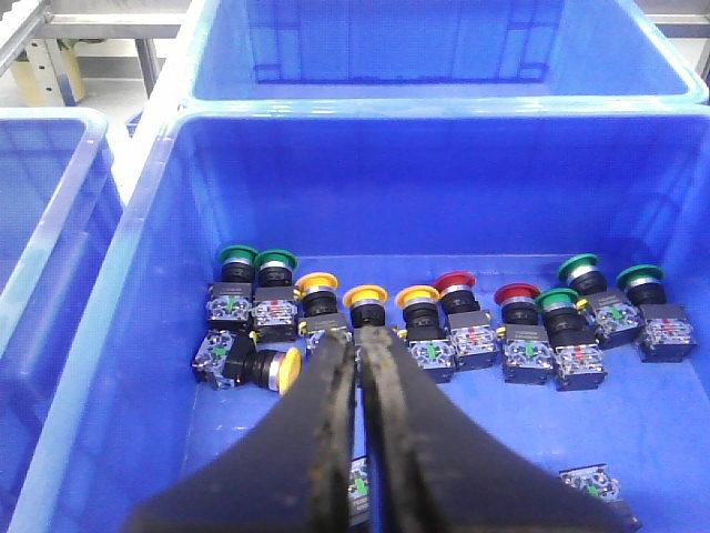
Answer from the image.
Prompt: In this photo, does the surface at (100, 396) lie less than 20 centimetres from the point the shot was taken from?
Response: no

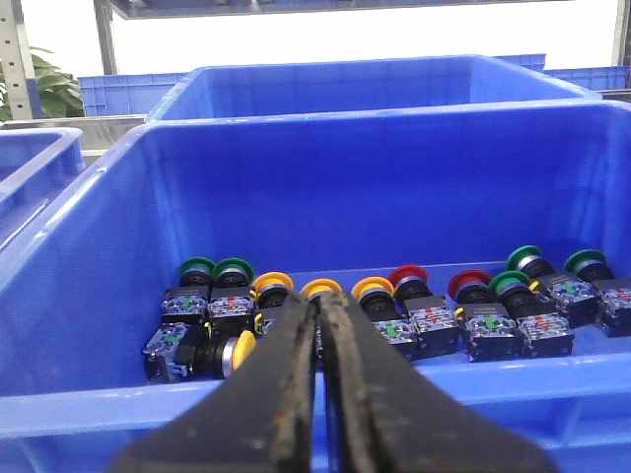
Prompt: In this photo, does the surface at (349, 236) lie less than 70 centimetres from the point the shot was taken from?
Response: yes

